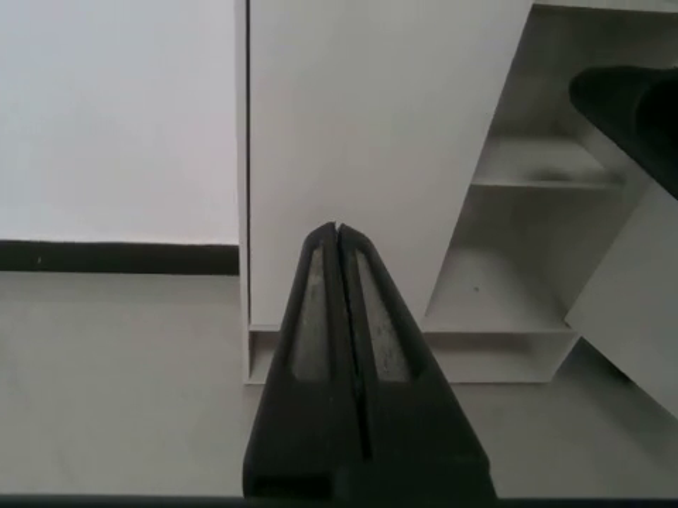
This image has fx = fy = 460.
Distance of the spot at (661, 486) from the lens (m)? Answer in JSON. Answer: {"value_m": 0.616}
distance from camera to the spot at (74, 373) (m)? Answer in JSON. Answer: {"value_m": 0.593}
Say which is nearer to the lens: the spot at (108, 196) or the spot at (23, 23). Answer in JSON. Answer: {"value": "spot at (23, 23)"}
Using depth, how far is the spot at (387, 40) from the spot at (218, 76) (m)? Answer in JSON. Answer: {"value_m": 0.301}
